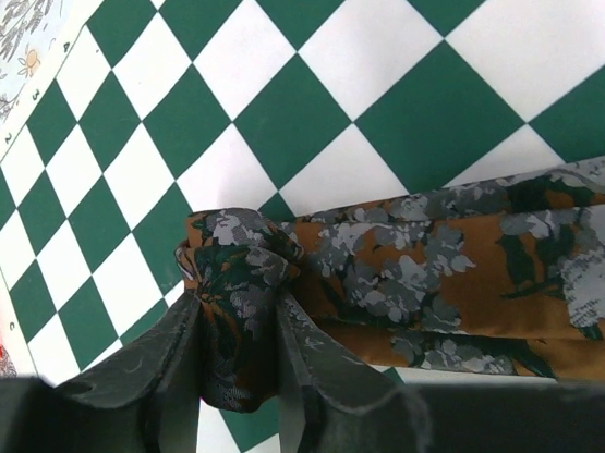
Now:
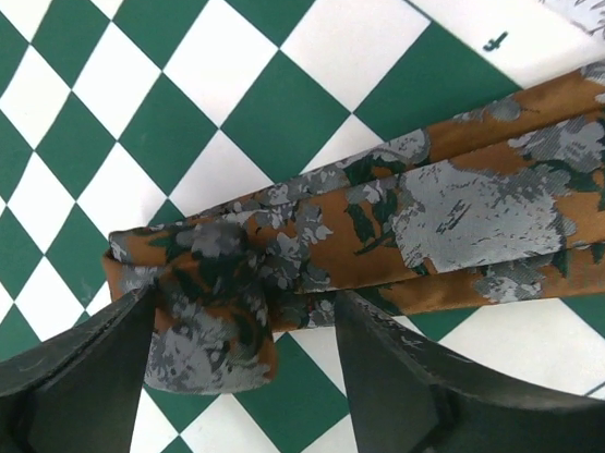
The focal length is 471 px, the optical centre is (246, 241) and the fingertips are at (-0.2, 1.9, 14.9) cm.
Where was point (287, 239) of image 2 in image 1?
[412, 263]
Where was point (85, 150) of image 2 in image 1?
[195, 128]
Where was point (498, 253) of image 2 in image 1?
out of view
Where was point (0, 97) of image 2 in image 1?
[117, 63]
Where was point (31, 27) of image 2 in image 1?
out of view
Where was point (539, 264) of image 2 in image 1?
out of view
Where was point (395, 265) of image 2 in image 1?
[555, 319]
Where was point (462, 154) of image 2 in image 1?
out of view
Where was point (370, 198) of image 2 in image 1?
[534, 232]
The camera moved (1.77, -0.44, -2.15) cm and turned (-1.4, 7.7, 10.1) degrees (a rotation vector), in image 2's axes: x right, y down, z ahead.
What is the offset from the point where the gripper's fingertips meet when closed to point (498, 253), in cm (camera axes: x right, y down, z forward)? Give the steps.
Same point in image 1: out of view, so can't triangulate
Estimated depth ≈ 13.1 cm
Right of the camera = (x − centre x) × depth ÷ focal length = (498 − 246) × 13.1 ÷ 471 = 7.0 cm
Down from the camera = (y − centre y) × depth ÷ focal length = (253 − 241) × 13.1 ÷ 471 = 0.3 cm
From the fingertips = (right, down, depth) − fingertips = (7.0, 0.3, 13.1) − (-0.2, 1.9, 14.9) = (7.2, -1.6, -1.8) cm
Would the fingertips close on that exact spot? no
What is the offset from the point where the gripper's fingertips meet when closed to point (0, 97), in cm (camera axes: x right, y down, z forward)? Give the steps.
Same point in image 1: (117, 63)
Lens distortion: small
With the camera's turn undone = (117, 63) rotated by (1.4, -7.7, -10.1) degrees = (12, 73)
Shift in y = 73 − 97 = -24 px
Pixels from centre = 73 − 241 = -168 px
Depth = (focal length × move down − pixels from centre × move ahead) ÷ shift = (471 × (-0.44) − (-168) × (-2.15)) ÷ (-24) = (-207.24 − 361.2) ÷ (-24) = -568.44 ÷ (-24) = 23.7 cm
Right of the camera = (x − centre x) × depth ÷ focal length = (0 − 246) × 23.7 ÷ 471 = -12.4 cm
Down from the camera = (y − centre y) × depth ÷ focal length = (97 − 241) × 23.7 ÷ 471 = -7.2 cm
From the fingertips = (right, down, depth) − fingertips = (-12.4, -7.2, 23.7) − (-0.2, 1.9, 14.9) = (-12.2, -9.1, 8.8) cm
Would the fingertips close on that exact spot? no
